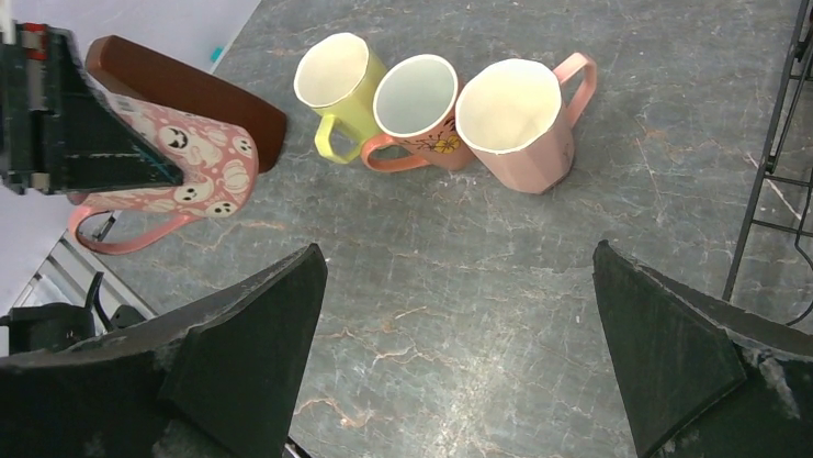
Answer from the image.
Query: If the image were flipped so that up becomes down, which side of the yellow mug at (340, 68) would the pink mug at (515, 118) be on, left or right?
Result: right
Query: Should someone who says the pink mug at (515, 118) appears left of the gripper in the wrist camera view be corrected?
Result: yes
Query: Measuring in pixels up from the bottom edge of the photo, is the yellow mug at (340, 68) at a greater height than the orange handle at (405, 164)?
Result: yes
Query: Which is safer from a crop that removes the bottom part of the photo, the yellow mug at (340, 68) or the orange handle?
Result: the yellow mug
